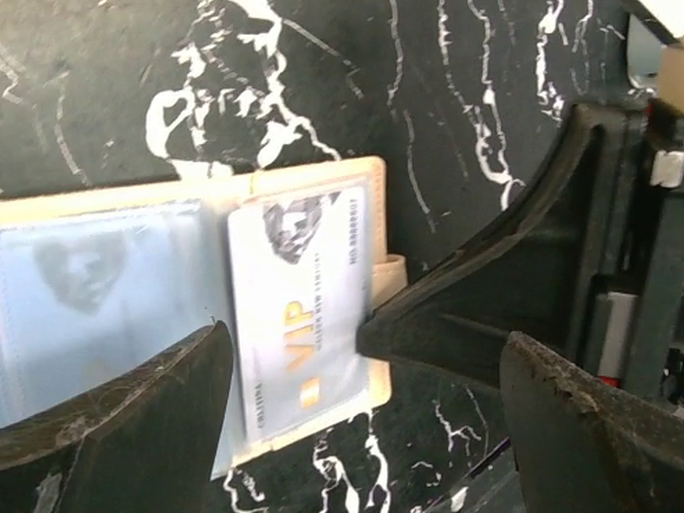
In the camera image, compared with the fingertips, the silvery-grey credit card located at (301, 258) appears higher.
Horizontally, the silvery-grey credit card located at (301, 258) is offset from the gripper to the left.
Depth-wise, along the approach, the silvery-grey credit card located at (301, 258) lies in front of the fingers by 0.056 metres.
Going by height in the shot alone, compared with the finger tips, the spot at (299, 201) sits higher.
